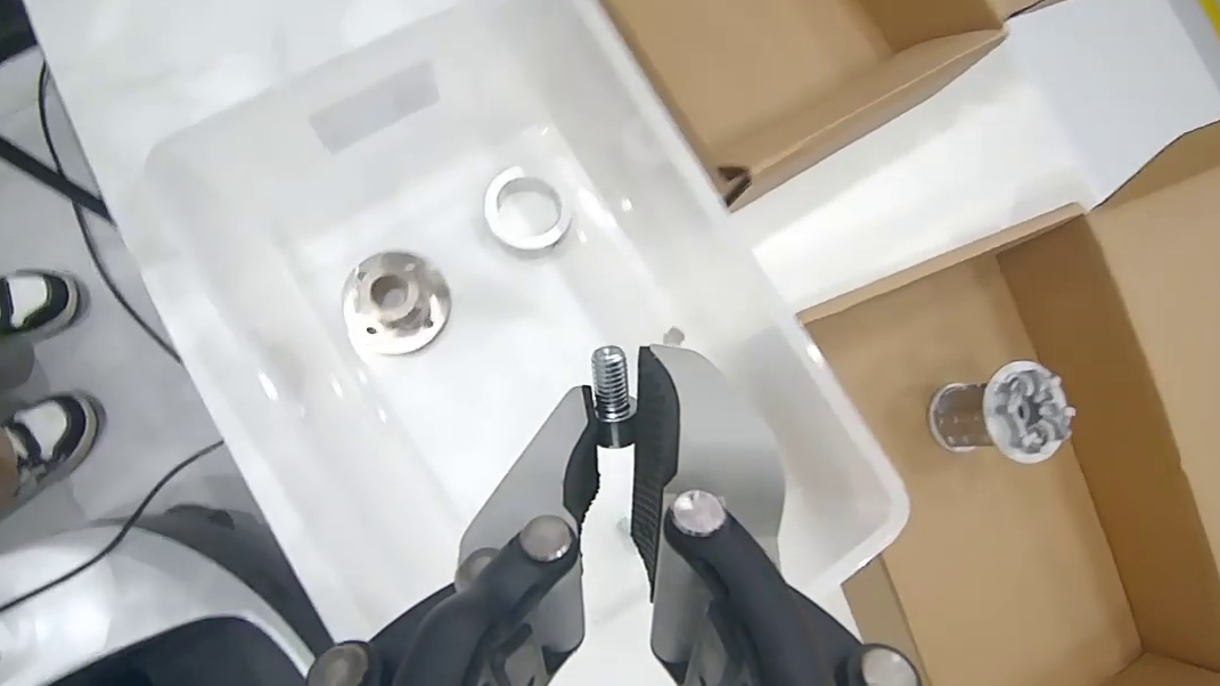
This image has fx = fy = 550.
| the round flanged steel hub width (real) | 2.3 inches. |
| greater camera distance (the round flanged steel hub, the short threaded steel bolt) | The round flanged steel hub. |
